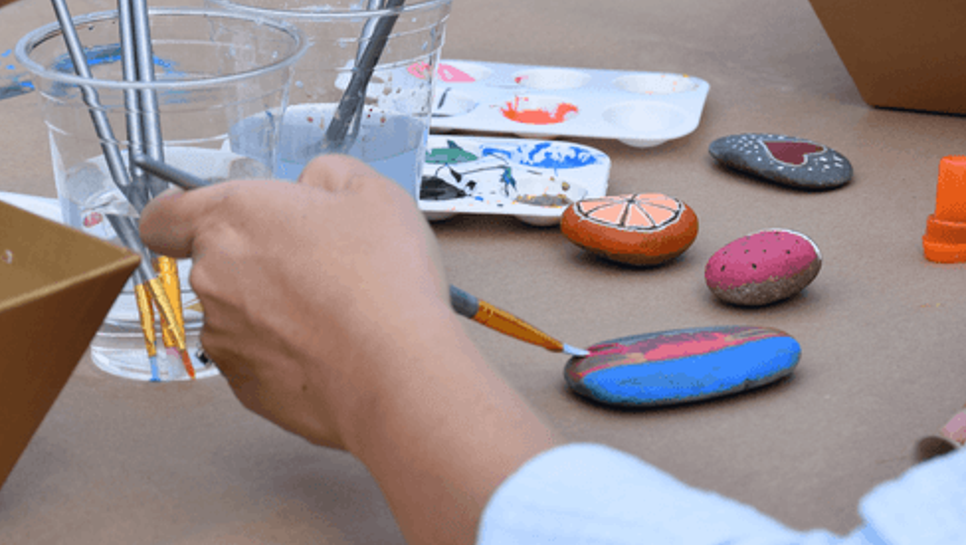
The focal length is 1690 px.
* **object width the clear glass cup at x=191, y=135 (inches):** 3.0
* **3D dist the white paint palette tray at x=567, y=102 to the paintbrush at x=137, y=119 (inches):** 10.9
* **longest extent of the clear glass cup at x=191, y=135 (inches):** 4.8
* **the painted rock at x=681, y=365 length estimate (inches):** 3.0
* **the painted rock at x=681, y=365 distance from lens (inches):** 21.2
